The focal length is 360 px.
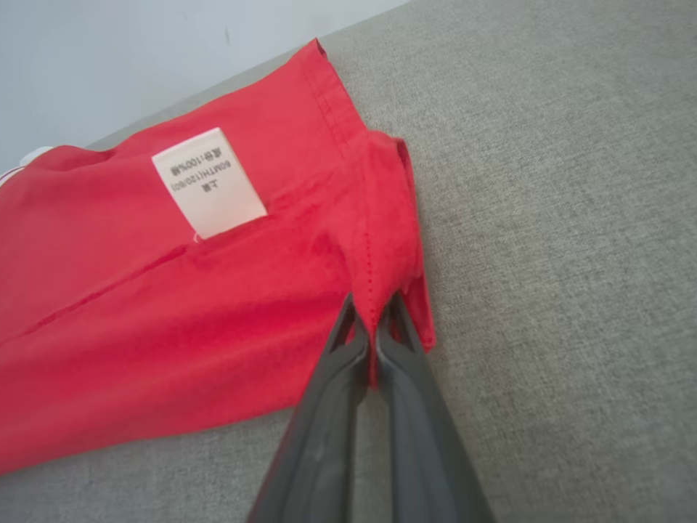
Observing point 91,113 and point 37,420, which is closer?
point 37,420

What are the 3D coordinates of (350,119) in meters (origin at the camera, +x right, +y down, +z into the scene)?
(0.001, -0.072, 0.181)

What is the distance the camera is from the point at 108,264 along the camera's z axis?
0.18 metres

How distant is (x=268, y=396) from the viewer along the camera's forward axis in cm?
12.0

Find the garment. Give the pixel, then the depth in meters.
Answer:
(102,306), 0.160 meters

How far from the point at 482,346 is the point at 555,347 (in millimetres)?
20

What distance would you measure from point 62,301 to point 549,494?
0.20 meters

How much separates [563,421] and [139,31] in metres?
0.56

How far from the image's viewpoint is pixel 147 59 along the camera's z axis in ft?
1.52

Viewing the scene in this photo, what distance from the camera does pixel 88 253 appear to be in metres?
0.18

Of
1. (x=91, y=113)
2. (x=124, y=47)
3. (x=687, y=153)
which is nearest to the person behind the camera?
(x=687, y=153)

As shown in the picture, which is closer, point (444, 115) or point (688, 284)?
point (688, 284)

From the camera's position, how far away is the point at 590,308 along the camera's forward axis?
9.8cm

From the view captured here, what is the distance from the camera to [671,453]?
0.07 m

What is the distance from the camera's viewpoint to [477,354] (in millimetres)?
103

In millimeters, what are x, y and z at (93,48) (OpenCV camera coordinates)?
(-313, -262, 450)

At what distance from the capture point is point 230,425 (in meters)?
0.12

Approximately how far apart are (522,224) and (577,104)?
6.9 centimetres
